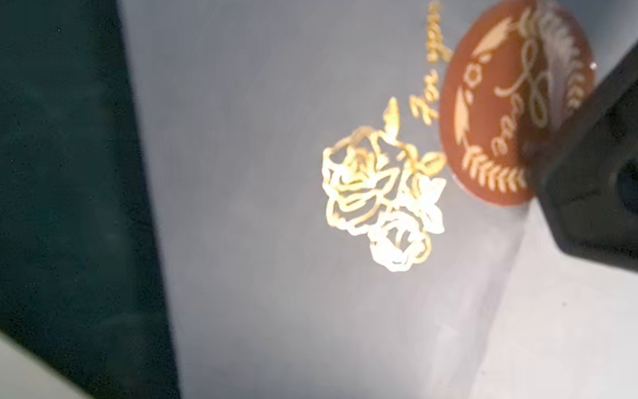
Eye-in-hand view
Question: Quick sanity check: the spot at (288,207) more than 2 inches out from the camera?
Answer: yep

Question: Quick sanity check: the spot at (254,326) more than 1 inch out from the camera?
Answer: yep

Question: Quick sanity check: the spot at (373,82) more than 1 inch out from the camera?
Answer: yep

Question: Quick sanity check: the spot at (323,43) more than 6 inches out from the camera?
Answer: nope

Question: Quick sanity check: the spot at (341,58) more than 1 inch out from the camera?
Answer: yep

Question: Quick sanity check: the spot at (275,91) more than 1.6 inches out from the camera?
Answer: yep

